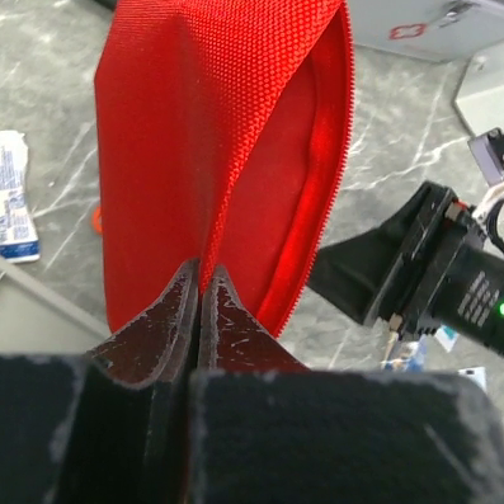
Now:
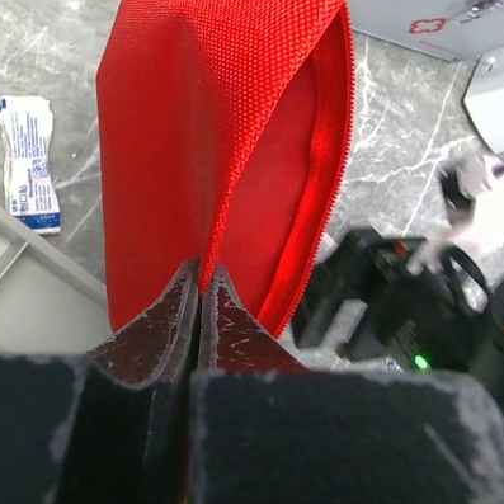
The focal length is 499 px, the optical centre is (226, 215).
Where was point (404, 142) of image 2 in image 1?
[392, 148]
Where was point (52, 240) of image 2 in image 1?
[32, 267]
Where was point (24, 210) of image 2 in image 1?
[3, 240]
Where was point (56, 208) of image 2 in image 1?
[34, 237]
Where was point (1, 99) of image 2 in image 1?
out of view
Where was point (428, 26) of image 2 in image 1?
[408, 31]
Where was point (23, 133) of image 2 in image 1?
out of view
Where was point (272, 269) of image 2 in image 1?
moved
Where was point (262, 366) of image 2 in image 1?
on the gripper
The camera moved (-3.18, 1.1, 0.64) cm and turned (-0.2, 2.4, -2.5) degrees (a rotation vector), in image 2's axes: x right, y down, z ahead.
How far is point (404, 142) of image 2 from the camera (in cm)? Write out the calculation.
Same point in image 1: (392, 148)
Lens distortion: small
Without the rotation = (392, 148) rotated by (0.2, -2.4, 2.5) degrees = (372, 154)
Disparity in x = 372 − 404 = -32 px
Pixels from centre = 372 − 226 = 146 px
Depth = (focal length × move right − pixels from centre × move ahead) / disparity = (499 × (-3.18) − 146 × 0.64) / (-32) = (-1586.82 − 93.44) / (-32) = -1680.26 / (-32) = 52.5 cm
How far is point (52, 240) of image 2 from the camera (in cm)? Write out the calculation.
Same point in image 1: (32, 267)
Lens distortion: small
Without the rotation = (32, 267) rotated by (0.2, -2.4, 2.5) degrees = (6, 257)
Disparity in x = 6 − 52 = -46 px
Pixels from centre = 6 − 226 = -220 px
Depth = (focal length × move right − pixels from centre × move ahead) / disparity = (499 × (-3.18) − (-220) × 0.64) / (-46) = (-1586.82 − (-140.8)) / (-46) = -1446.02 / (-46) = 31.4 cm
